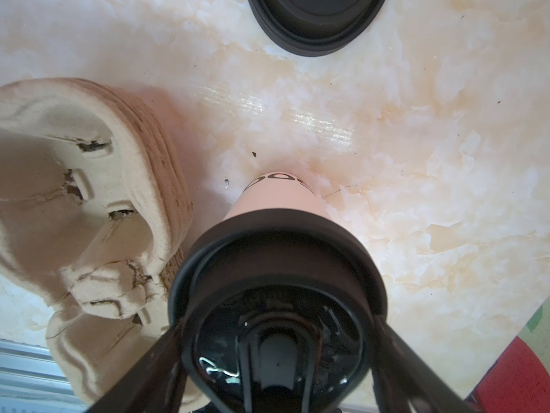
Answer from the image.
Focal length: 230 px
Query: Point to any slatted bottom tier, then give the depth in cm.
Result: I can't tell, because I don't see any slatted bottom tier.
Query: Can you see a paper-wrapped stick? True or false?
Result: False.
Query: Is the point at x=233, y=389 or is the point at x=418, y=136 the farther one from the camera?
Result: The point at x=418, y=136 is further.
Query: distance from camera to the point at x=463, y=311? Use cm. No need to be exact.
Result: Approximately 24 cm.
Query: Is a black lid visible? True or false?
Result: True.
